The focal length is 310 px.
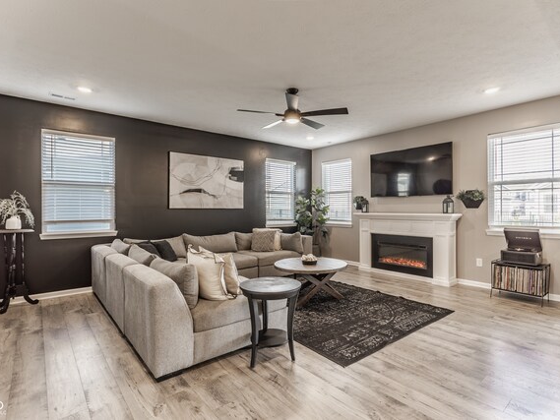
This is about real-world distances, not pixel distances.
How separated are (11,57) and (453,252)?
19.9 ft

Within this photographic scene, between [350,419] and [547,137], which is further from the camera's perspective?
[547,137]

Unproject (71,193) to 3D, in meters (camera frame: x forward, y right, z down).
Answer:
(4.58, -2.97, -0.24)

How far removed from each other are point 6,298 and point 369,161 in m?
6.02

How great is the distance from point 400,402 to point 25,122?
528 centimetres

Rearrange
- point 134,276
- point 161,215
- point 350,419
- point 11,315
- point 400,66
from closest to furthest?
point 350,419
point 134,276
point 400,66
point 11,315
point 161,215

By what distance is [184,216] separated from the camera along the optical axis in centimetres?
559

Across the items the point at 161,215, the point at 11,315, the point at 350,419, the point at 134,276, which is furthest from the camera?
the point at 161,215

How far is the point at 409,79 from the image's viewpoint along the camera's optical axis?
3.46m

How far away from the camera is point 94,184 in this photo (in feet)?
15.5

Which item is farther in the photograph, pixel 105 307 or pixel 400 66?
pixel 105 307

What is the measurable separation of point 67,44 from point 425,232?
527 cm

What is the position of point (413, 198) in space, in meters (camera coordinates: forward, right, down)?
(5.60, 2.43, -0.21)

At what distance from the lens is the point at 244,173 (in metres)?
6.36

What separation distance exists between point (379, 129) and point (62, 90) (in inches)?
189

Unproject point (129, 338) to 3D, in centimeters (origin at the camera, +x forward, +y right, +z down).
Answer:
(287, -135, 116)

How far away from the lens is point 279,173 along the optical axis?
695 cm

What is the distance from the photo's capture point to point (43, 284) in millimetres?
4397

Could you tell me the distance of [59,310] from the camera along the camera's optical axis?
3.90 meters

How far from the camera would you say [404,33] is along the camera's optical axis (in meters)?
2.55

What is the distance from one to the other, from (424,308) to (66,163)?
17.0 ft

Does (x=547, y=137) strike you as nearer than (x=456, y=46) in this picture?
No

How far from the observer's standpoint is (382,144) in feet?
19.9
